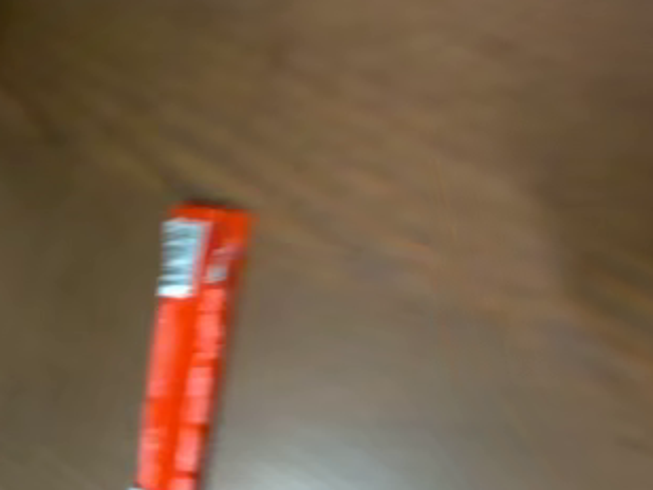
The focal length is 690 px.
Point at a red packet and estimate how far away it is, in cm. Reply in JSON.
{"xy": [206, 229], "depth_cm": 29.2}
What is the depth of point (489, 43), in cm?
26.7
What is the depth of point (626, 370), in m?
0.244
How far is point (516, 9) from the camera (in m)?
0.264
